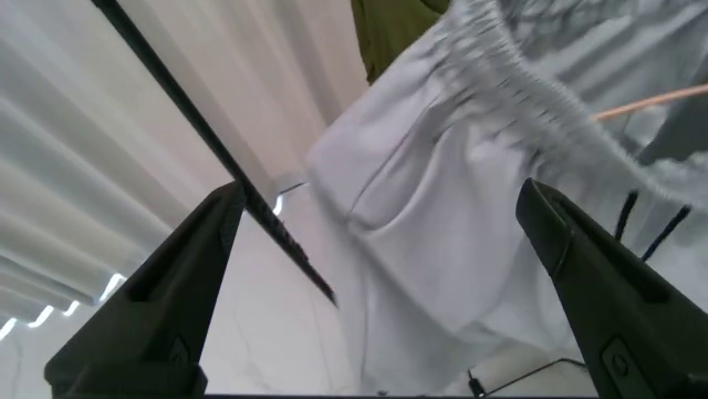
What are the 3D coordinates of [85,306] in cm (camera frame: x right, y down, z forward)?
(-122.3, 47.4, 162.0)

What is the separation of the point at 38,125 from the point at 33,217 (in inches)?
16.21

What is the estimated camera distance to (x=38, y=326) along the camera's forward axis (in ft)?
5.337

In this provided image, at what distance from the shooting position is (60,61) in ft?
3.348

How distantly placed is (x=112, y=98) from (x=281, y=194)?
0.760m

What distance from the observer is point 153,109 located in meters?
1.199

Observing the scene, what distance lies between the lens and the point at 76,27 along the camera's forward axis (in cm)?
97.0

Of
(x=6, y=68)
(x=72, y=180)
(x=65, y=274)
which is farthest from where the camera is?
(x=65, y=274)

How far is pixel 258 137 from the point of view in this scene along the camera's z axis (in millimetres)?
1442

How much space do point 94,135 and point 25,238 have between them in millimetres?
538

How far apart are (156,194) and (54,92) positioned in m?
0.488

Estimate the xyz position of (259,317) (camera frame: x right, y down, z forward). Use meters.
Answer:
(-0.345, 0.428, 1.333)

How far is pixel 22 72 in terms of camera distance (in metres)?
1.015

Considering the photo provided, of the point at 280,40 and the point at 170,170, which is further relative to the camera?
the point at 170,170

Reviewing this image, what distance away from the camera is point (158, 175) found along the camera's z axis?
1405 millimetres

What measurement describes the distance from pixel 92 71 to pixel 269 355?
3.489 ft

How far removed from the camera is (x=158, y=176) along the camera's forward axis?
141.0cm

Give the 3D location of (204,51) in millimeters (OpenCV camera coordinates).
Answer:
(-475, -489, 1139)

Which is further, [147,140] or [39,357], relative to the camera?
[39,357]

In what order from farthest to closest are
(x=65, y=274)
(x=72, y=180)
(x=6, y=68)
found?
(x=65, y=274)
(x=72, y=180)
(x=6, y=68)

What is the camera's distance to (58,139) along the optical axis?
1136mm

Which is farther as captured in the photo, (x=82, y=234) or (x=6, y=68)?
(x=82, y=234)

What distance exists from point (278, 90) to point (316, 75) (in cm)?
15.1
